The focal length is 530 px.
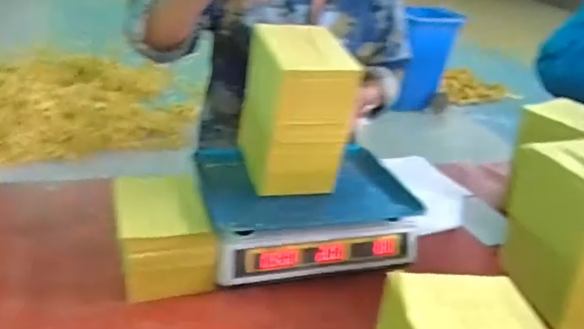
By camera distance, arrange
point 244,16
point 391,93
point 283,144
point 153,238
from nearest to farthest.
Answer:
point 153,238, point 283,144, point 244,16, point 391,93

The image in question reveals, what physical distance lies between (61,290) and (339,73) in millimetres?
479

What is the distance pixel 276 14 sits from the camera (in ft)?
3.44

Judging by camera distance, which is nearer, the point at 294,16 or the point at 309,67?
the point at 309,67

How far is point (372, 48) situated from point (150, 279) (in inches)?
27.58

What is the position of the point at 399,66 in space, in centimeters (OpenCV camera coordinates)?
(25.0, -22.9, 122.6)

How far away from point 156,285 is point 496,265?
56.4 cm

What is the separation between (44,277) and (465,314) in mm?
566

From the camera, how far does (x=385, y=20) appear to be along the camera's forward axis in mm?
1142

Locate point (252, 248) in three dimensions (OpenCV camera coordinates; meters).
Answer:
(-0.054, 0.115, 0.719)

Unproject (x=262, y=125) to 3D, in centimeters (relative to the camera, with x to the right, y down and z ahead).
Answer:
(-4.3, -5.8, 77.8)

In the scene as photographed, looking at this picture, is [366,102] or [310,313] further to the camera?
[366,102]

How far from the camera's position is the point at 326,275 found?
76.5 centimetres

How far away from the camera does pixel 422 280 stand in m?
0.47

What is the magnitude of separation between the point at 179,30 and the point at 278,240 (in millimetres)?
426

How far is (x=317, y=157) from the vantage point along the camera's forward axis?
779 mm

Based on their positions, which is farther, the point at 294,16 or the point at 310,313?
the point at 294,16

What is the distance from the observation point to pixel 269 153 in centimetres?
75.1

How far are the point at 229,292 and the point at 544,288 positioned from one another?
1.458 feet

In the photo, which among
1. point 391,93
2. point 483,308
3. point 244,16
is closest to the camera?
point 483,308

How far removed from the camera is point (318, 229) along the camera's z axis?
79.2 cm

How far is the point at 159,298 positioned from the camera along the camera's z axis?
2.229ft

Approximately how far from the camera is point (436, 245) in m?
0.97
